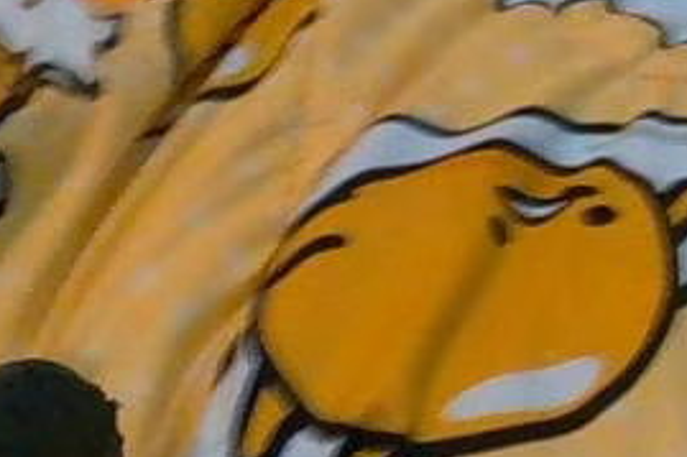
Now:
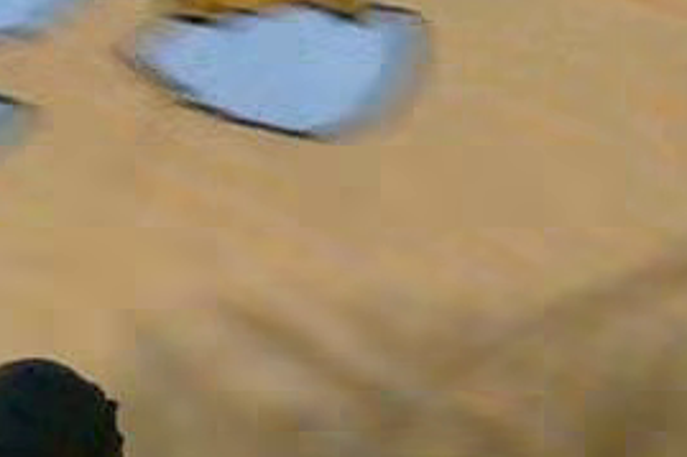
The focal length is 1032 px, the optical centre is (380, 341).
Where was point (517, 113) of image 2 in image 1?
out of view
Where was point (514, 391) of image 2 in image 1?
out of view
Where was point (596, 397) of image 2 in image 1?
out of view
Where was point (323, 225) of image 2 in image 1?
out of view
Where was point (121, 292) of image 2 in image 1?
out of view
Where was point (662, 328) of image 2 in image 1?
out of view
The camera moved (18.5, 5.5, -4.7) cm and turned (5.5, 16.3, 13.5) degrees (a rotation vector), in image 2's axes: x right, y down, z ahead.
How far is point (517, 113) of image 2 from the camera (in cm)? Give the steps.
In image 1: out of view, so can't triangulate
Depth ≈ 44.1 cm
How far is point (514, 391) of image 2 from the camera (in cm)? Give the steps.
In image 1: out of view, so can't triangulate
Depth ≈ 35.0 cm
